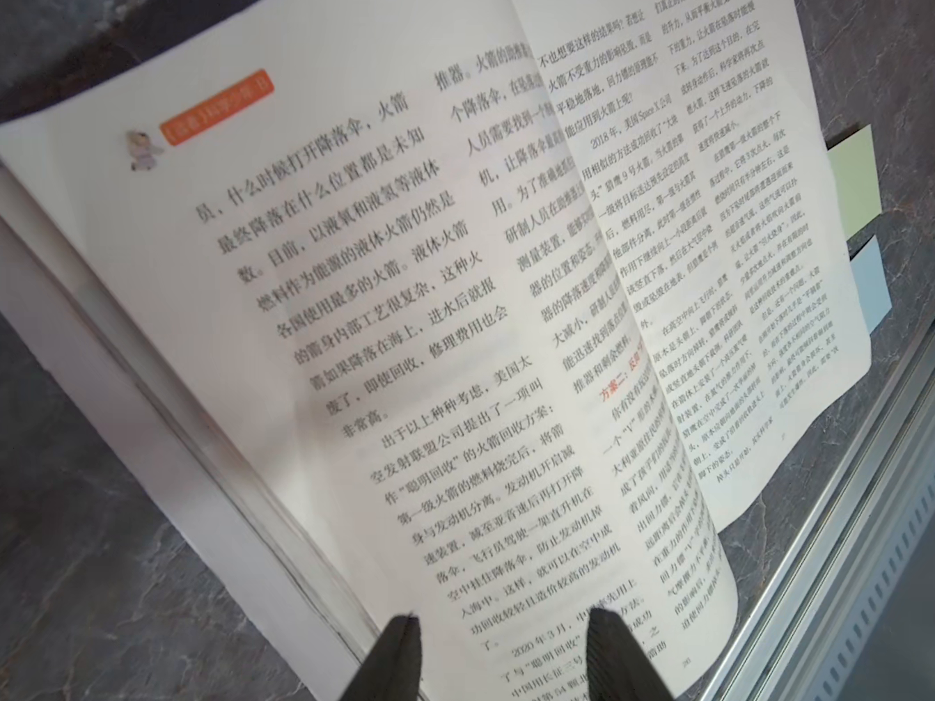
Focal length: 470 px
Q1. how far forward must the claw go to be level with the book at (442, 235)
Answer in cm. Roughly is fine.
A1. Roughly 7 cm.

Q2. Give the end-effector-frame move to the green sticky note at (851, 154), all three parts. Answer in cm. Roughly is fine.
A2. Right 21 cm, up 7 cm, forward 24 cm.

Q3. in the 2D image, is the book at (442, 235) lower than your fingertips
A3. No.

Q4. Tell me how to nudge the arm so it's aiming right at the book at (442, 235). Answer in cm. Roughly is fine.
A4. Left 2 cm, up 6 cm.

